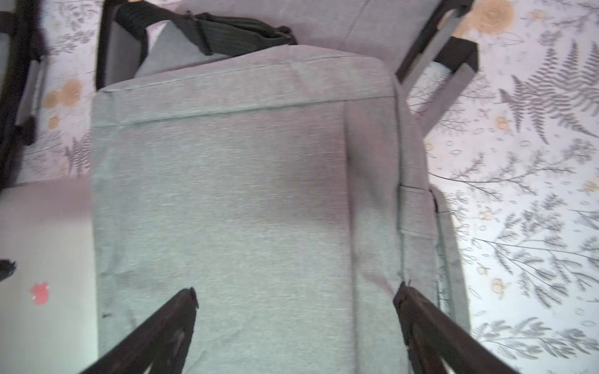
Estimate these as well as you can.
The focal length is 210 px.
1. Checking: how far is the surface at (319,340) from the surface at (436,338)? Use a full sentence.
A string stretched from the surface at (319,340) to the surface at (436,338) would measure 0.132 m.
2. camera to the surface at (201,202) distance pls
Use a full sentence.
The distance between the camera and the surface at (201,202) comes out to 0.190 m.
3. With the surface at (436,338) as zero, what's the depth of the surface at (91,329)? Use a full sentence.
The depth of the surface at (91,329) exceeds that of the surface at (436,338) by 0.222 m.
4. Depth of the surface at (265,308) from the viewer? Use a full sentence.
In this image, the depth of the surface at (265,308) is roughly 0.180 m.
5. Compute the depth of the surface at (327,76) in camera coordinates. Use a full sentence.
The depth at the surface at (327,76) is 0.180 m.
